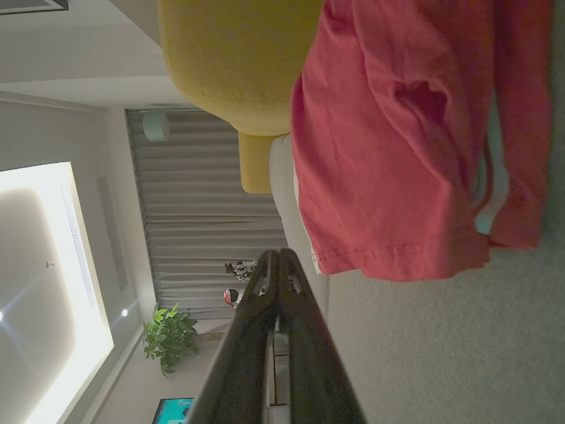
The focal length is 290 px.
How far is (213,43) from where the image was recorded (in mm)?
514

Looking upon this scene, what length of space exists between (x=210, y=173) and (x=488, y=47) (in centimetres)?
396.2

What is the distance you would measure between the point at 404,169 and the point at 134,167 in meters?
4.188

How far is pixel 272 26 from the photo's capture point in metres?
0.511

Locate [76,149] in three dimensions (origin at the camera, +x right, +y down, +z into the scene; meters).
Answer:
(-2.185, -0.665, 3.044)

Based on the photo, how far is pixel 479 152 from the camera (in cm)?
12.9

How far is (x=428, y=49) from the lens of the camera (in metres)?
0.119

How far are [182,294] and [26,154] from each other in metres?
2.655

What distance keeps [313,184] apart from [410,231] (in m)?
0.078

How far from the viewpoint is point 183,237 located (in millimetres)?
4084

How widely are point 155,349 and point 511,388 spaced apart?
411.7cm

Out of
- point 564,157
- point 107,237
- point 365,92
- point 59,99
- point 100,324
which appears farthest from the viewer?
point 107,237

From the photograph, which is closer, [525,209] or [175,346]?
[525,209]

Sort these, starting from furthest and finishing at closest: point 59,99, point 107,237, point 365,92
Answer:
point 107,237
point 59,99
point 365,92

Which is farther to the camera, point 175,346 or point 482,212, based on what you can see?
point 175,346

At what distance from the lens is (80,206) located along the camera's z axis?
2.925 meters

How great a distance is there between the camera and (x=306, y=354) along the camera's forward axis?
0.202 ft

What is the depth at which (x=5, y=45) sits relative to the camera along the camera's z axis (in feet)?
5.431

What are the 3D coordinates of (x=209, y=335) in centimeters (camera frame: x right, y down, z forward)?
(-96.6, 163.9, 371.0)

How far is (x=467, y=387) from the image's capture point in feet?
0.527

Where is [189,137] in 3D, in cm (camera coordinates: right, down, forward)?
(-119.5, -95.4, 379.2)

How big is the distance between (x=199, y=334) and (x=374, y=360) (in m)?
3.922

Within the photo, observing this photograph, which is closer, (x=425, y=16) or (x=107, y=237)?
(x=425, y=16)
